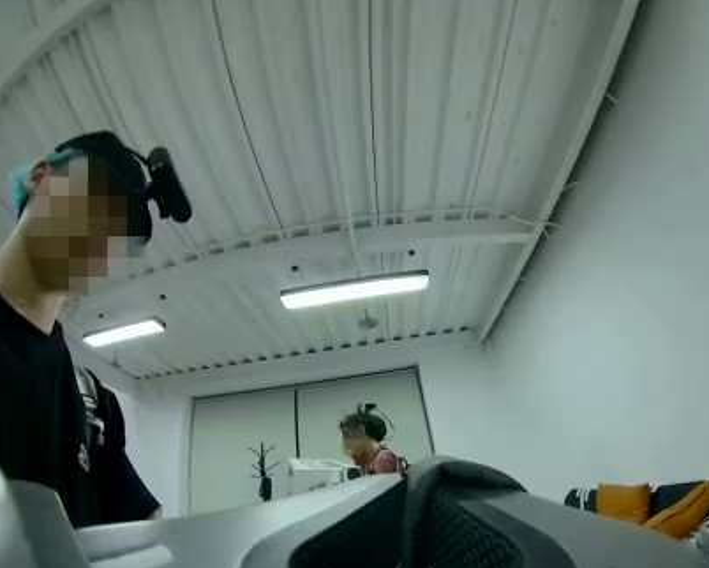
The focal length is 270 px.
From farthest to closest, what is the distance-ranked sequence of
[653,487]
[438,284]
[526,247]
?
1. [438,284]
2. [526,247]
3. [653,487]

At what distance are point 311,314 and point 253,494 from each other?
2350 mm

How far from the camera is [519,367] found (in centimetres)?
247.8

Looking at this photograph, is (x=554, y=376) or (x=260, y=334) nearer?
(x=554, y=376)

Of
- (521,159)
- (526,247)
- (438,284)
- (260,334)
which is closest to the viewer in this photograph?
(521,159)

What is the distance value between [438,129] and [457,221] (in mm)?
758

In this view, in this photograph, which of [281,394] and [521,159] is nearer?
[521,159]

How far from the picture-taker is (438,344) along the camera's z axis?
3.405 m

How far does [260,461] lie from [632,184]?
413.3 centimetres

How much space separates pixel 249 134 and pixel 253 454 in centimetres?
338.0

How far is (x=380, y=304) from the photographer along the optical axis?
2.903 meters

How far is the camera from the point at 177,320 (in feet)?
9.261

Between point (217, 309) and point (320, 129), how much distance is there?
79.94 inches

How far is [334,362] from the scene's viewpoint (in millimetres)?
3449

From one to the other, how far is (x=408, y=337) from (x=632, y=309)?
2.701 m

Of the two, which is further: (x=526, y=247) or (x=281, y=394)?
(x=281, y=394)

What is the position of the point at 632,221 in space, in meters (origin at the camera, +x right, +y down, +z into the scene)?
(1.583, -0.485, 1.067)

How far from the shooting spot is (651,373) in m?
0.859

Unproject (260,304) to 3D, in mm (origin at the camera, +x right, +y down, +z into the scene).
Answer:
(-965, 186, 2759)

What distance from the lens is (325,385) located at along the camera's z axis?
3442 millimetres

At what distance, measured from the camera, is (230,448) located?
306.6cm

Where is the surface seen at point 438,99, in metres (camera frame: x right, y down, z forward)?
(0.437, -1.129, 1.452)

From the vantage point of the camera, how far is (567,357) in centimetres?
167.9
